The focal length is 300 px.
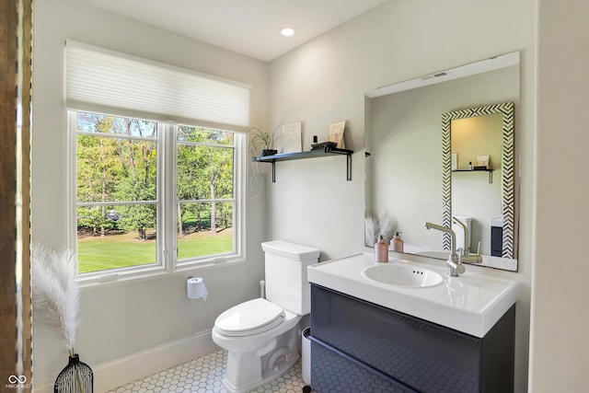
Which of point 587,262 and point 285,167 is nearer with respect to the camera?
point 587,262

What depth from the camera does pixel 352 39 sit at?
2146mm

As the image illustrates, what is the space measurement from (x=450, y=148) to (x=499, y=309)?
0.88 m

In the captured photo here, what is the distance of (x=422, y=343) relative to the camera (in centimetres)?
131

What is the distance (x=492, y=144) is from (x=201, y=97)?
2.11 m

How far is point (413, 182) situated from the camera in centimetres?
188

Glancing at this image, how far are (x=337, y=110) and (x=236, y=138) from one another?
1027 mm

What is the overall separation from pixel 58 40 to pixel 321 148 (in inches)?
72.1

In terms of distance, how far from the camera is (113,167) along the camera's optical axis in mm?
2217

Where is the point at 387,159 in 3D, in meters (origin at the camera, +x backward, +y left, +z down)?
(-2.01, -0.63, -0.25)

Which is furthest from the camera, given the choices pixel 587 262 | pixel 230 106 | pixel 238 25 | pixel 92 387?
pixel 230 106

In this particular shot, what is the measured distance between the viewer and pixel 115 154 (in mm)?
2225

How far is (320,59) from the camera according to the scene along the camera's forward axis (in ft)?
7.83

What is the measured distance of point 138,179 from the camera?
7.58 feet

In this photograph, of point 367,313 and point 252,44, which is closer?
point 367,313

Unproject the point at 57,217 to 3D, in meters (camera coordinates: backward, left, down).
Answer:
(-1.92, 1.54, 0.14)

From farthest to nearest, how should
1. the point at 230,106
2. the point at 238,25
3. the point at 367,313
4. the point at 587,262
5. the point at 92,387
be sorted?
the point at 230,106 > the point at 238,25 > the point at 92,387 > the point at 367,313 > the point at 587,262

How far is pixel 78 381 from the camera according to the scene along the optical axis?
179 centimetres

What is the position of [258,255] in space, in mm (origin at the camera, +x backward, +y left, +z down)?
(-2885, 353, 573)

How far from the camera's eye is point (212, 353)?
254cm

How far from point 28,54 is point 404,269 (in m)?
1.85

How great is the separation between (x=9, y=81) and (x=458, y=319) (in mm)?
1430

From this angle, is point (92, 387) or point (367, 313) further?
point (92, 387)
